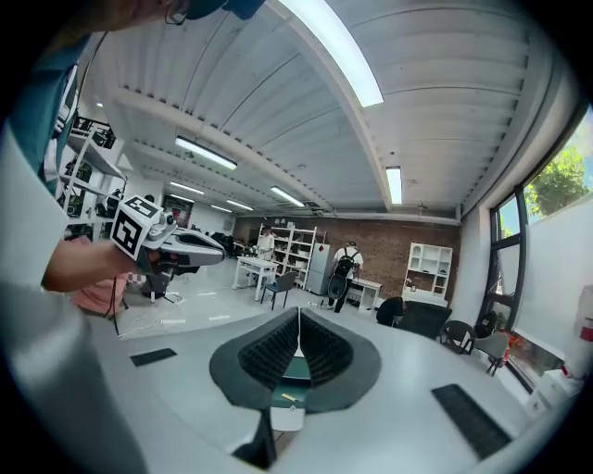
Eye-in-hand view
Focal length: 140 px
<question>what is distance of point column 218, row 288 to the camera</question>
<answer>3.05 m</answer>
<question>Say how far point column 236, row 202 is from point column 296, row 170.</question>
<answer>3.76 m</answer>
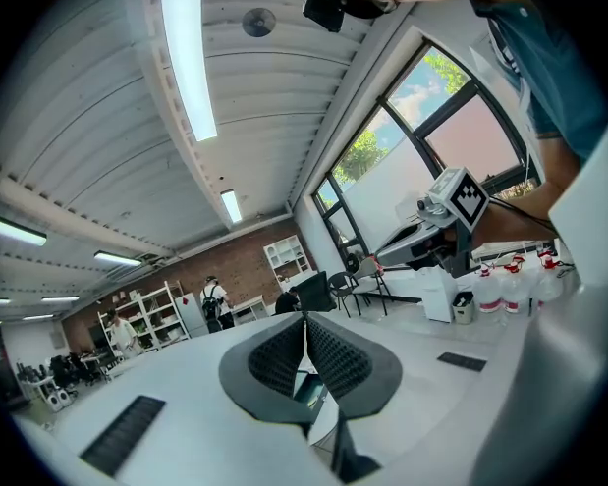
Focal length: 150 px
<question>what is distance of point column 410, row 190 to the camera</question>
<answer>1.83 m</answer>
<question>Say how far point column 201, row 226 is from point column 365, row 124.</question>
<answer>4.33 m</answer>
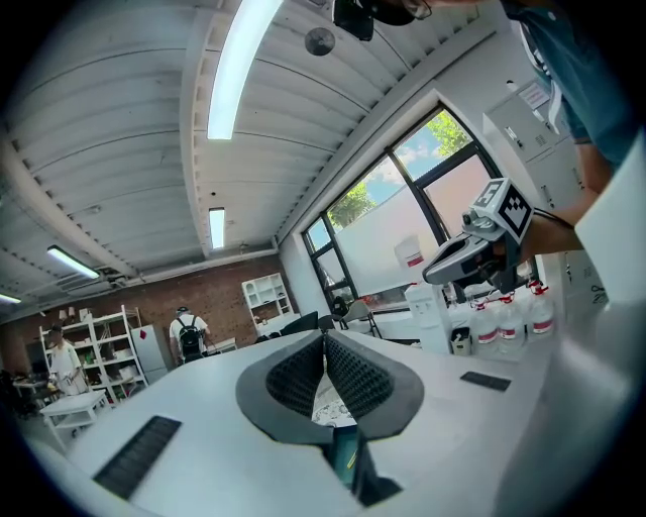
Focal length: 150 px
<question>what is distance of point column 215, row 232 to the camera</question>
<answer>2.23 m</answer>
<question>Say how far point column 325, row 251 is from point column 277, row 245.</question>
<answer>1.69 m</answer>
